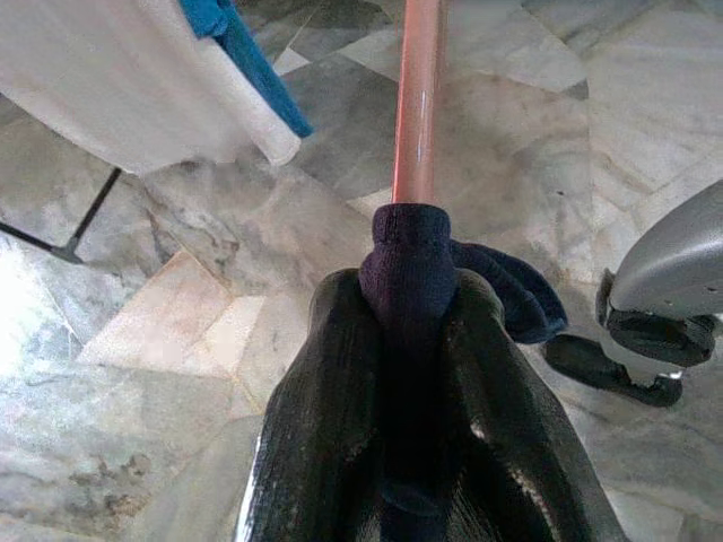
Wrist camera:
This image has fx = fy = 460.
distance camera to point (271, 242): 1.02 metres
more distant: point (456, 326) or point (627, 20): point (627, 20)
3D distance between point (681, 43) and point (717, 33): 0.07 metres
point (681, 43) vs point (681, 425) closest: point (681, 425)
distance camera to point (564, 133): 0.99 metres
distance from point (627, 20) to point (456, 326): 1.33 metres
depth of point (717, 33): 1.01 metres
